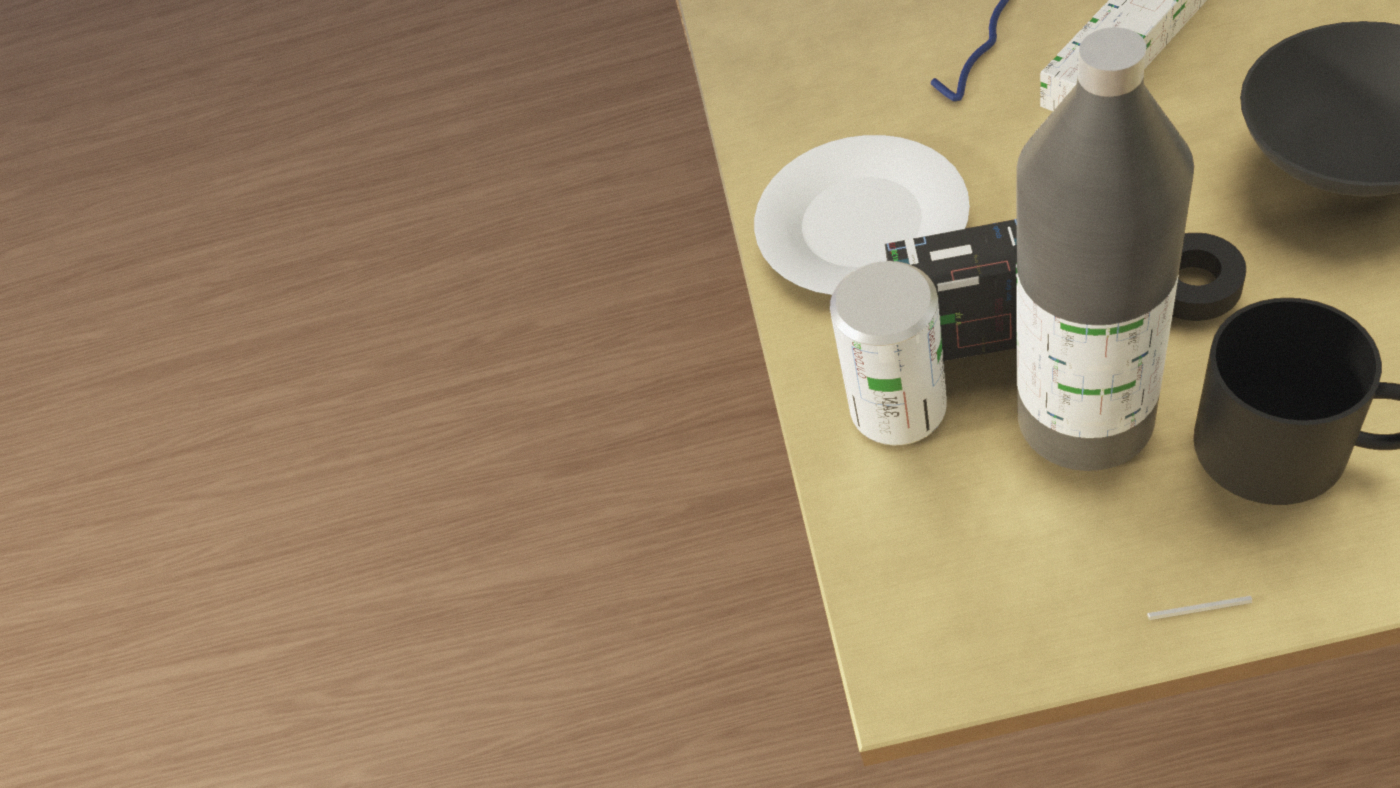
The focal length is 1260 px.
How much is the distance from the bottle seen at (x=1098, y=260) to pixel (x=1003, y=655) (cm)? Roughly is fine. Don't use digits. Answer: Twenty-five centimetres.
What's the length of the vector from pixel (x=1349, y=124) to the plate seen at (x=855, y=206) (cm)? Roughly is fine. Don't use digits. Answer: Thirty-six centimetres.
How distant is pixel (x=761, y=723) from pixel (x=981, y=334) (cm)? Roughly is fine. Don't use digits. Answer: Ninety-two centimetres.
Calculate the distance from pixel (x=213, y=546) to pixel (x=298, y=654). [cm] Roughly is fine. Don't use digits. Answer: Twenty-seven centimetres.
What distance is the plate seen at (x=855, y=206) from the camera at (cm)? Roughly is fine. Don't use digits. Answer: Ninety-eight centimetres.
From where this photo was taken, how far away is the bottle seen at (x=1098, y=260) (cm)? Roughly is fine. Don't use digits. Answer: Sixty-five centimetres.
